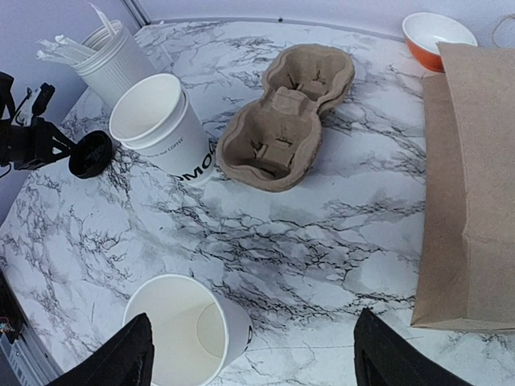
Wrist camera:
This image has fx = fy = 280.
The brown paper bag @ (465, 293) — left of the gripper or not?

Nope.

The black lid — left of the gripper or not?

Yep.

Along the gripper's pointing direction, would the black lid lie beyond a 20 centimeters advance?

Yep.

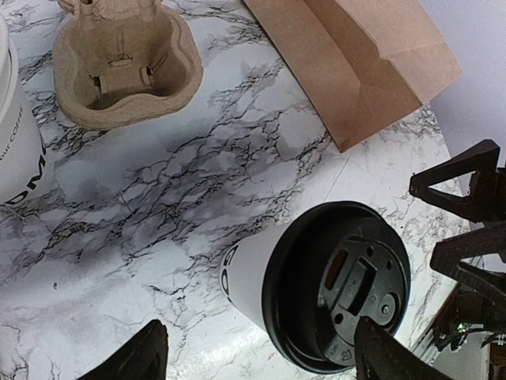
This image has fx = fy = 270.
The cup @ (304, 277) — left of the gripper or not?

Nope.

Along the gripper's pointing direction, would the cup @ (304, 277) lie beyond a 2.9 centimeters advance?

Nope.

